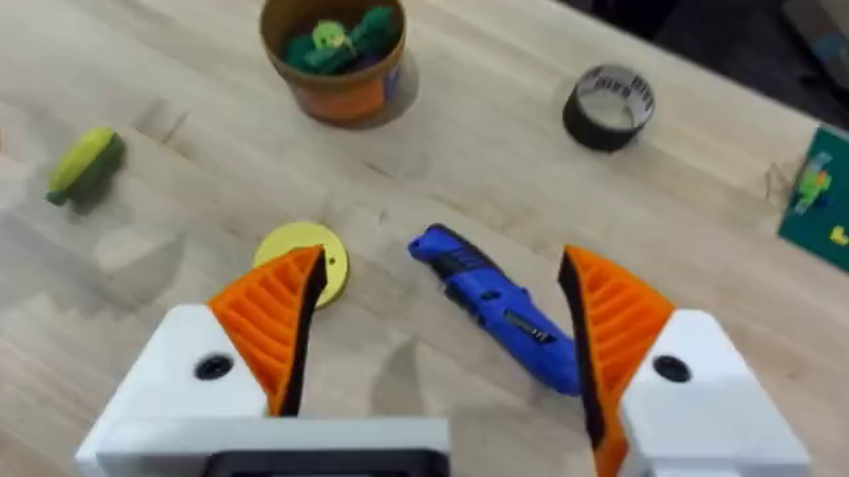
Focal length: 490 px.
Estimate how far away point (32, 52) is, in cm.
54.6
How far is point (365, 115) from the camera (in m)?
0.529
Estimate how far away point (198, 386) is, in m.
0.115
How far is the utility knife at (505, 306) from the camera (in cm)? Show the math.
Real size ≈ 5.3 cm
Opposite edges: (484, 329), (523, 288)
Apparent size = sqrt((523 - 484)^2 + (329 - 288)^2) = 57 px
Depth = focal length * real size / apparent size = 490 * 5.3 / 57 = 45.6 cm
